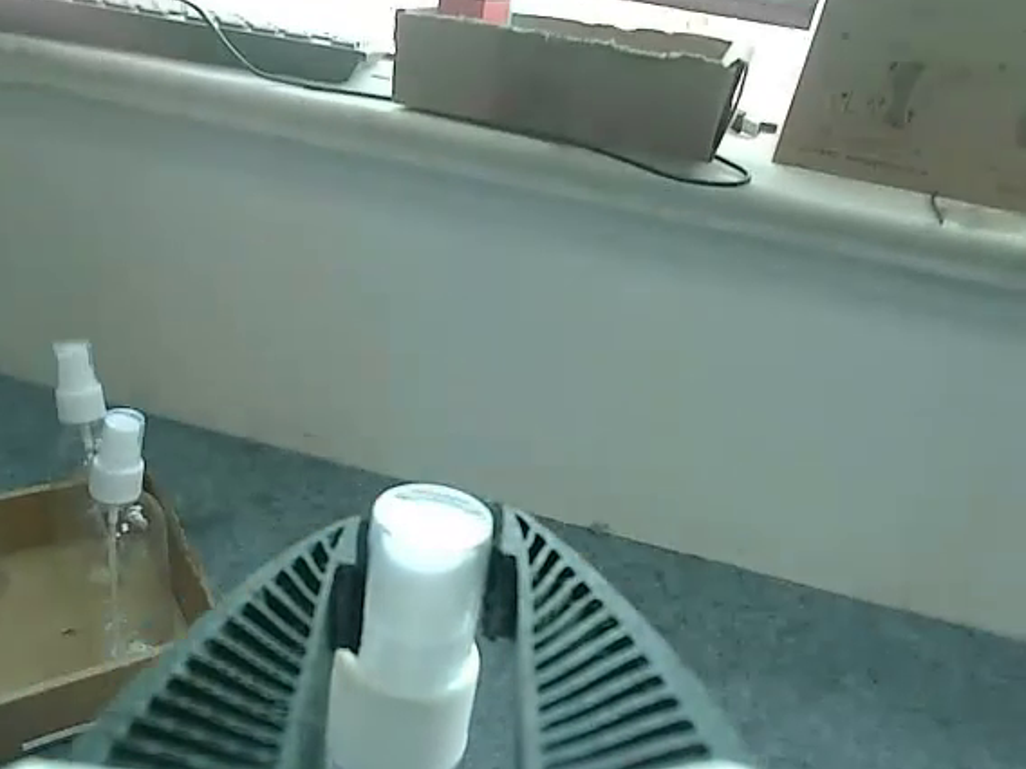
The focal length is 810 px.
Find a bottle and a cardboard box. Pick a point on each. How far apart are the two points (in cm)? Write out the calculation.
Bottle: at (141, 609), depth ≈ 44.4 cm
Cardboard box: at (611, 89), depth ≈ 40.8 cm
Difference across the image ≈ 36.7 cm
Depth difference = 44.4 - 40.8 = 3.6 cm
Distance = √(difference across the image² + depth difference²) = √(36.7² + 3.6²) = 36.9 cm
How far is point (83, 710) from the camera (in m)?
0.371
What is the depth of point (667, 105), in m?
0.402
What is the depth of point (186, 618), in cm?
44.3
